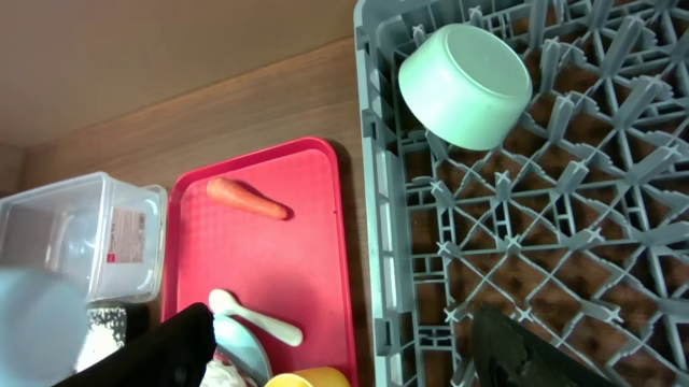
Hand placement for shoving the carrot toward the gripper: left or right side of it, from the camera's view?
left
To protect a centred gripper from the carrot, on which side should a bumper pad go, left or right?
left
